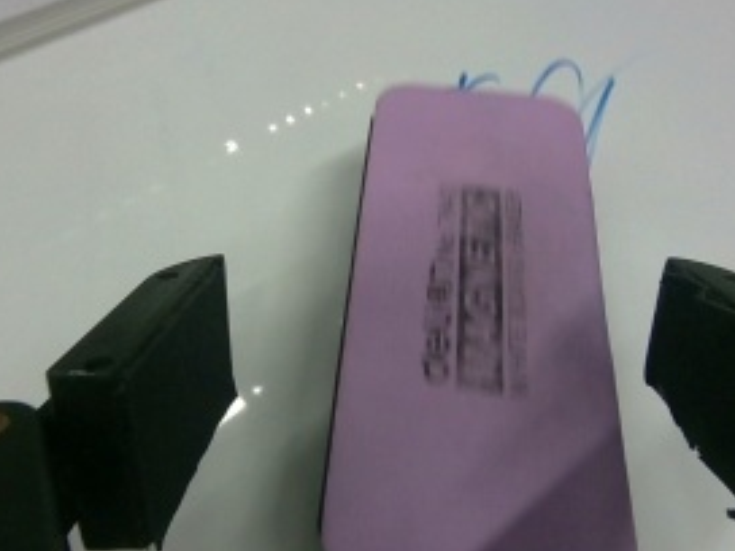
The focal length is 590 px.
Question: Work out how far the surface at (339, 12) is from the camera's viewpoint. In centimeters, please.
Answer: Seen from the camera, the surface at (339, 12) lies at a depth of 19.9 centimeters.

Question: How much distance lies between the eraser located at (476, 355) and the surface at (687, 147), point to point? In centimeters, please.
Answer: The eraser located at (476, 355) and the surface at (687, 147) sit about 11.4 centimeters from each other.

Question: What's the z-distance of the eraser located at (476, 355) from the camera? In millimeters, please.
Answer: From the viewpoint of this photo, the eraser located at (476, 355) is 103 millimeters away.

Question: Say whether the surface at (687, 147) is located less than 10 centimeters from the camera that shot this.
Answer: No

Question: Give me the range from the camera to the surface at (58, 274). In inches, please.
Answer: Along the camera's viewing axis, the surface at (58, 274) is 5.7 inches out.

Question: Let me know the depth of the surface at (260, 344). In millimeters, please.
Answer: The depth of the surface at (260, 344) is 135 millimeters.

